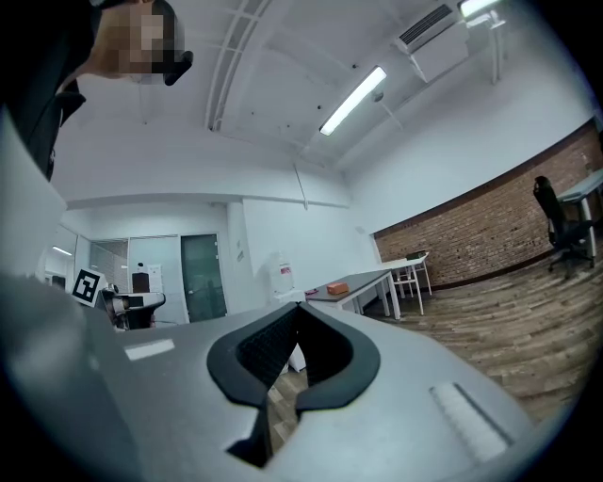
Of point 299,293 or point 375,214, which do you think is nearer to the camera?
point 299,293

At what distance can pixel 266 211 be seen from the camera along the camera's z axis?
1832mm

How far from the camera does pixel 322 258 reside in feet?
6.845

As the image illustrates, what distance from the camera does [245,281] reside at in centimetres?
186.0

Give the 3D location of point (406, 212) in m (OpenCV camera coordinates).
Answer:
(1.798, -0.376, 2.086)

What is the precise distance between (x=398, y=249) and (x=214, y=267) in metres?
3.796

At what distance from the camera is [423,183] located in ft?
5.870

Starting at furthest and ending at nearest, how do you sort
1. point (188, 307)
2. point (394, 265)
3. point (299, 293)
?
point (188, 307)
point (394, 265)
point (299, 293)

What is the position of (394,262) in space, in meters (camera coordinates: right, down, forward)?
(1.576, 0.475, 2.132)

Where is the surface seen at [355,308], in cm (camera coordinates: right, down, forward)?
(89.9, 123.0, 210.8)

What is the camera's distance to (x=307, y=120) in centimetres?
197.5

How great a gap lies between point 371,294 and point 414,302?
814 mm

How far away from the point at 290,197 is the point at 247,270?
119.6 centimetres

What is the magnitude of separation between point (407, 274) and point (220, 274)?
11.332ft

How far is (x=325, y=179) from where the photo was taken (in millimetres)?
2688

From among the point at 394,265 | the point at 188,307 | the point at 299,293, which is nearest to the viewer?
the point at 299,293

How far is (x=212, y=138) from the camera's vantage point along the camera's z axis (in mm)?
1639

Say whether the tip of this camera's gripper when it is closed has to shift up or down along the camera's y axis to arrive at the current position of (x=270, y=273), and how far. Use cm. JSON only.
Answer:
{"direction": "down", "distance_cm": 34.9}

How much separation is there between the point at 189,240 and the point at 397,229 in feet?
14.016

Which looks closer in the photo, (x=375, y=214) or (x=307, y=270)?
(x=307, y=270)

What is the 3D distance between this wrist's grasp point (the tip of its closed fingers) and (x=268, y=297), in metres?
1.584

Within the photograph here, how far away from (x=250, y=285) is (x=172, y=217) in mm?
2603

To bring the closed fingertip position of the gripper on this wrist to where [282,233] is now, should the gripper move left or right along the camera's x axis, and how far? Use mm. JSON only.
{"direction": "left", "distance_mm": 246}

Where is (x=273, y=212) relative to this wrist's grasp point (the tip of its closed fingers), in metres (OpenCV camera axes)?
(-0.369, -0.352, 1.782)

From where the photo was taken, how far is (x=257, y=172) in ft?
6.201

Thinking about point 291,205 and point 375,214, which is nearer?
point 291,205

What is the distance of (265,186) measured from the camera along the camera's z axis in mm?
1882
